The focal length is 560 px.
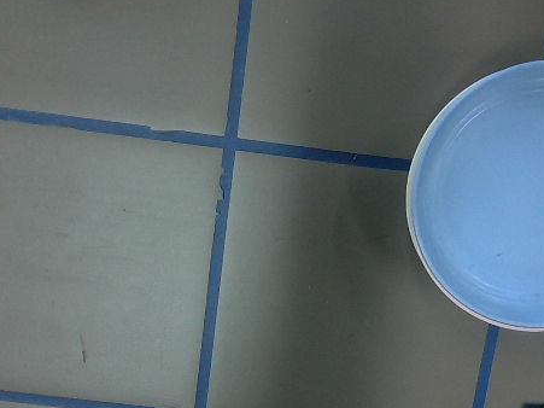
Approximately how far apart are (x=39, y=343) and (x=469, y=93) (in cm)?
40.8

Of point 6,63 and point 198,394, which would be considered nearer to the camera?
point 6,63

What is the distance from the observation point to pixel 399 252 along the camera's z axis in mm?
463

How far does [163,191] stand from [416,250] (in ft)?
0.687

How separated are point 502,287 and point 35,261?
1.273 feet

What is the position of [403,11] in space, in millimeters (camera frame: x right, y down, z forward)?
(103, -150, 433)

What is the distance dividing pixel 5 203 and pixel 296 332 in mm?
263

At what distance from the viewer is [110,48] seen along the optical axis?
44.7cm

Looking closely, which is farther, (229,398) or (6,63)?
(229,398)

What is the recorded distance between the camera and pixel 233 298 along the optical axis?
18.67 inches

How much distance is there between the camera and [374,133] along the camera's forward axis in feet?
1.472

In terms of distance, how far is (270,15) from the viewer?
1.437 ft

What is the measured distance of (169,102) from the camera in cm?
45.2

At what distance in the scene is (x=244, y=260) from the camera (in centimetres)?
46.9

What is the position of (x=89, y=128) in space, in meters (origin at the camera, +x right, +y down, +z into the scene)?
(-0.145, -0.060, 0.457)

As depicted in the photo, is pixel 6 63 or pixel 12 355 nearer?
pixel 6 63

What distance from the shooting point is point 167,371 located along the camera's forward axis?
48.6cm

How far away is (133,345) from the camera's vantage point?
484mm

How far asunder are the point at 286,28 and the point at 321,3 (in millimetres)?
33

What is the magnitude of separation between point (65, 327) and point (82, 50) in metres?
0.230

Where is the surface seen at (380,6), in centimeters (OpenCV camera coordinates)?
(8.5, -15.4, 43.3)
